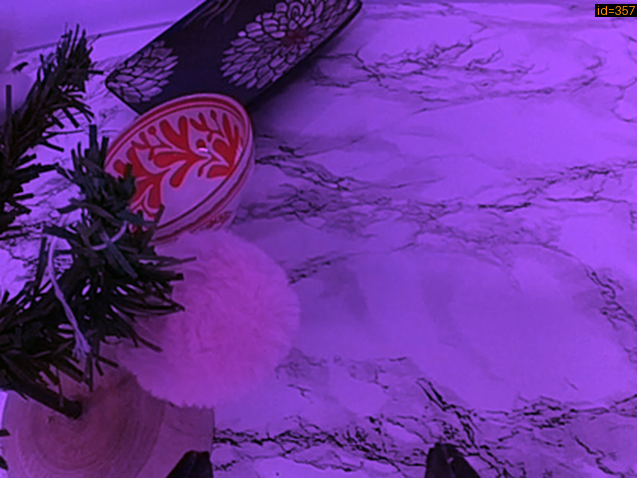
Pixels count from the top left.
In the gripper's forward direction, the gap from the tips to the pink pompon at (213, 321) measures 2.4 inches.
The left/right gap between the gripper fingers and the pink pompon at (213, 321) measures 1.2 inches to the left.
